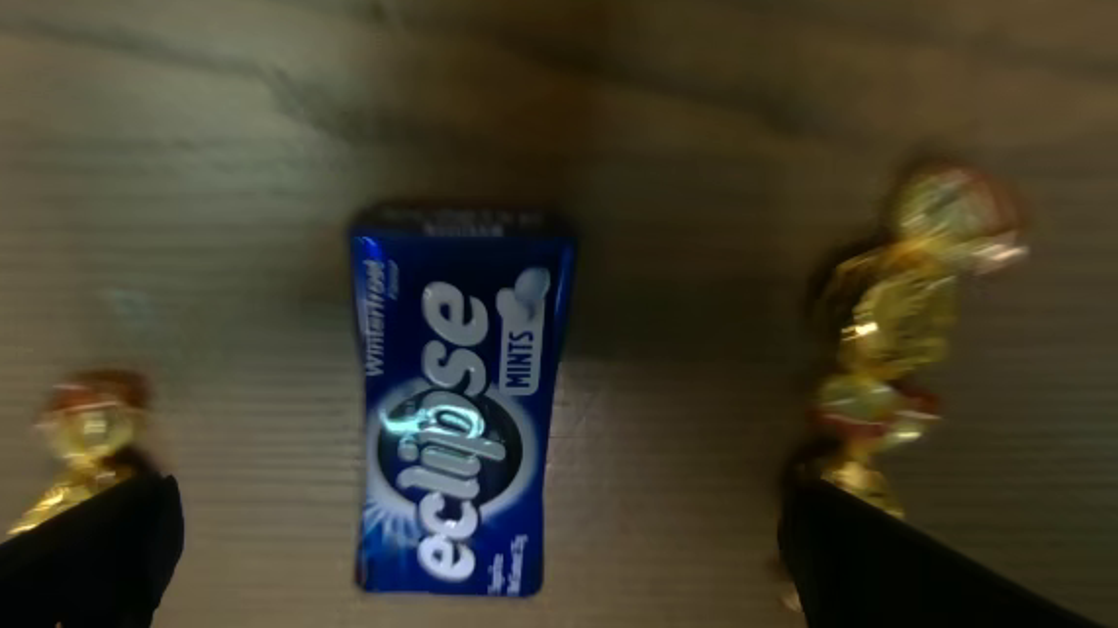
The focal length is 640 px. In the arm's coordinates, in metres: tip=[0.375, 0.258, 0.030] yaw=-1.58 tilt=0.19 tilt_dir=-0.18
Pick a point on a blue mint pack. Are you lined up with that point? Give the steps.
Blue mint pack: pixel (463, 403)
Spot straight below the gripper: (487, 424)
Error right in the image ≈ -0.005 m
Error up in the image ≈ 0.004 m
Image right, in the arm's axes = (cos(yaw), sin(yaw)) = (cos(-1.58), sin(-1.58)) = (-0.009, -1.000)
Image up, in the arm's axes = (-sin(yaw), cos(yaw)) = (1.000, -0.009)
Move = error right · image right + error up · image up = -0.005 · (-0.009, -1.000) + 0.004 · (1.000, -0.009) = (0.004, 0.005) m
New position = tip + move = (0.375, 0.258) + (0.004, 0.005) = (0.379, 0.263) m
Length of the move = √(0.004² + 0.005²) = 0.006 m
Lined up (within 0.02 m)? 0.006 < 0.02, so yes
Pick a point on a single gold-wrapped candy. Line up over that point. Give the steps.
Single gold-wrapped candy: pixel (87, 437)
Spot straight below the gripper: (487, 424)
Error right in the image ≈ -0.083 m
Error up in the image ≈ -0.013 m
Image right, in the arm's axes = (cos(yaw), sin(yaw)) = (cos(-1.58), sin(-1.58)) = (-0.009, -1.000)
Image up, in the arm's axes = (-sin(yaw), cos(yaw)) = (1.000, -0.009)
Move = error right · image right + error up · image up = -0.083 · (-0.009, -1.000) + (-0.013) · (1.000, -0.009) = (-0.012, 0.083) m
New position = tip + move = (0.375, 0.258) + (-0.012, 0.083) = (0.363, 0.341) m
Length of the move = √((-0.012)² + 0.083²) = 0.084 m
Lined up before the move (within 0.02 m)? 0.084 ≥ 0.02, so no
